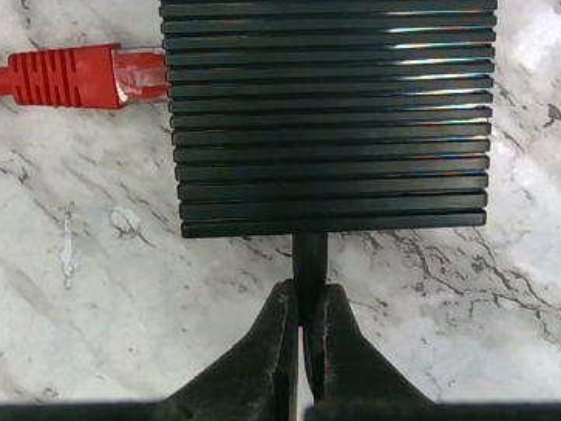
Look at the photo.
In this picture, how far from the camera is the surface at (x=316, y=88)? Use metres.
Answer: 0.116m.
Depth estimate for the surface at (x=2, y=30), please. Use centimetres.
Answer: 14.4cm.
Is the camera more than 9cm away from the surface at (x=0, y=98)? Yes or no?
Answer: Yes.
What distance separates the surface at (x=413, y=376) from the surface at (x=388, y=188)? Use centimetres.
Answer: 7.3cm.
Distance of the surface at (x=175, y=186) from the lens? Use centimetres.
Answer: 15.5cm.
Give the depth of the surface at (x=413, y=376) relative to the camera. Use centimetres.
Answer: 17.1cm.
